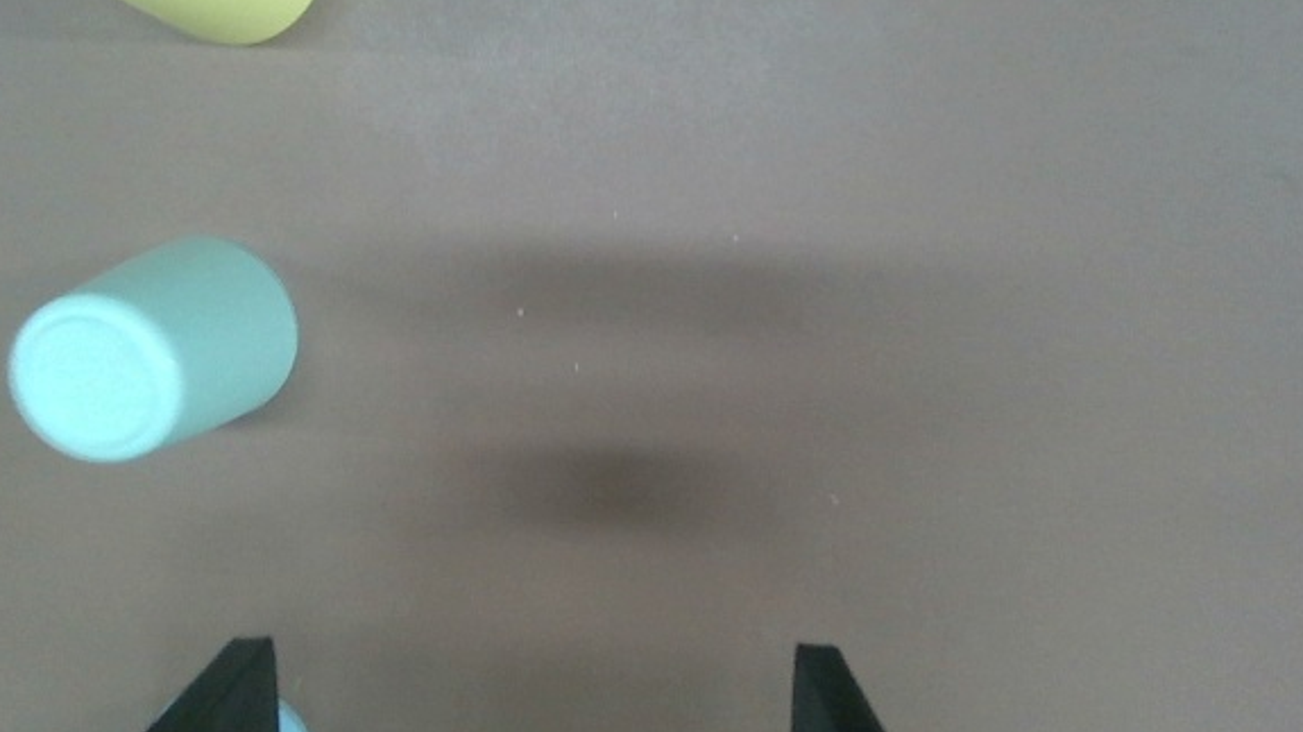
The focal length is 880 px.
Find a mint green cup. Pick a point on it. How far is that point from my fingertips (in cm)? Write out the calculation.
Where the fingertips would meet: pixel (544, 665), depth ≈ 16.4 cm
Mint green cup: pixel (175, 343), depth ≈ 28.7 cm
Forward = object depth − fingertip depth = 28.7 − 16.4 = 12.3 cm
Right of the fingertips ≈ -12.9 cm
Down from the fingertips ≈ -6.1 cm
Distance = √(forward² + right² + down²) = √(12.3² + (-12.9)² + (-6.1)²) = 18.8 cm
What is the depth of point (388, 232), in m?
0.347
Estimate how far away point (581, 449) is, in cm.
36.6
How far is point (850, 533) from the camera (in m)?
0.372
